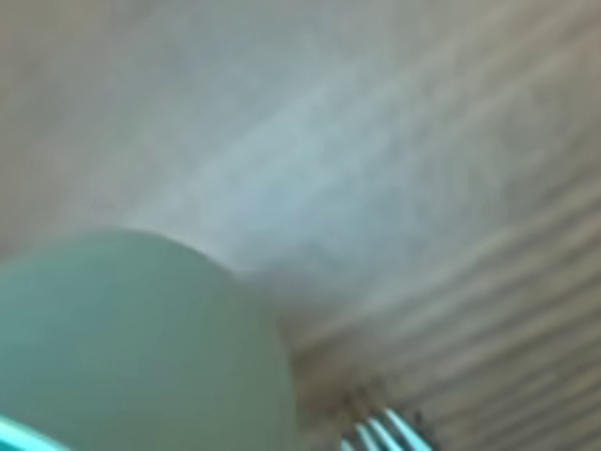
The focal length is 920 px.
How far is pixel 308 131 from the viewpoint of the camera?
0.275 meters

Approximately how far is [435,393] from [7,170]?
5.77 inches

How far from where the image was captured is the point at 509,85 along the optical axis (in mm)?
270

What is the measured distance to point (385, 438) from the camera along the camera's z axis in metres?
0.264

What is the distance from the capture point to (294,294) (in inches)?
10.68

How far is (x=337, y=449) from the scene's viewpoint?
26.6 cm

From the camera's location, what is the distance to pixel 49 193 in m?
0.281

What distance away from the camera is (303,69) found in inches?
10.88

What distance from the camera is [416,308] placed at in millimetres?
267

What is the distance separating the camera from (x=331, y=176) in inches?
10.75

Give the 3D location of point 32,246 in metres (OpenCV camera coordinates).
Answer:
(-0.082, 0.007, 0.280)

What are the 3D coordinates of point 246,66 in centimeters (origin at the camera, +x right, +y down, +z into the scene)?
(-1.6, -4.7, 27.8)

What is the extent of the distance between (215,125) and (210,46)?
0.024 metres

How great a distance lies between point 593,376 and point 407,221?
0.070 m

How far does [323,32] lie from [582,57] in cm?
7.5

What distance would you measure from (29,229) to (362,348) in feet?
0.353

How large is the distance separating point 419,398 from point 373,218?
5.4cm

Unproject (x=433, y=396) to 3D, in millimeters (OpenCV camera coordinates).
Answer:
(39, 50, 265)
